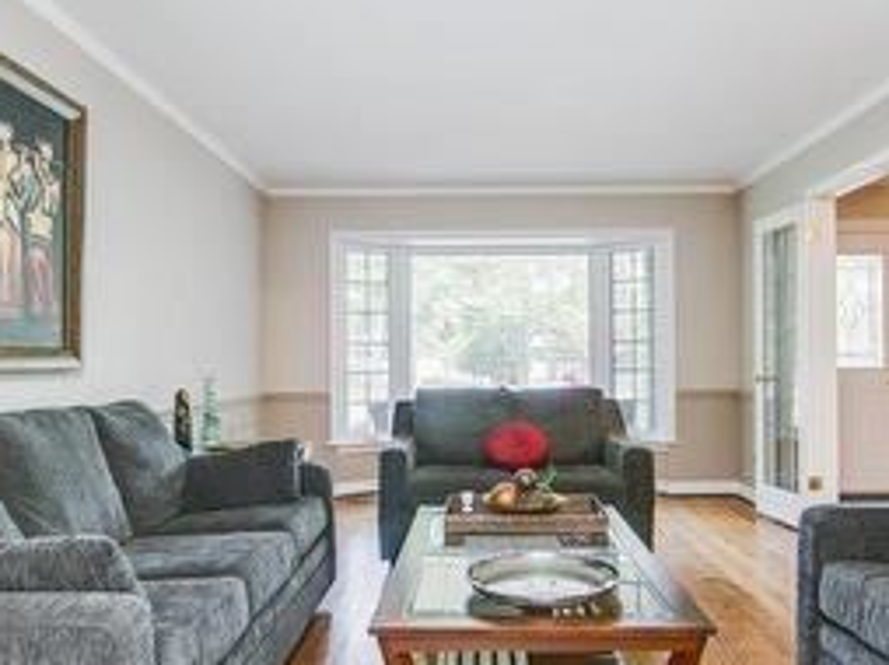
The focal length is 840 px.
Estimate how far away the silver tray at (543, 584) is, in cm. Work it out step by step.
Opposite edges: (468, 580), (618, 580)
Actual size: about 37.5 cm
Apparent size = 618 - 468 = 150 px
Depth = focal length * actual size / apparent size = 840 * 37.5 / 150 = 210.0 cm
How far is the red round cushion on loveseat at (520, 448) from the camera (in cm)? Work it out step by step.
Opposite edges: (482, 445), (550, 445)
Actual size: about 35.7 cm
Apparent size = 550 - 482 = 68 px
Depth = focal length * actual size / apparent size = 840 * 35.7 / 68 = 441.0 cm
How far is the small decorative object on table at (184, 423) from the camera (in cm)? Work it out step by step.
Opposite edges: (182, 387), (183, 450)
Actual size: about 30.3 cm
Apparent size = sqrt((183 - 182)^2 + (450 - 387)^2) = 63 px
Depth = focal length * actual size / apparent size = 840 * 30.3 / 63 = 404.0 cm
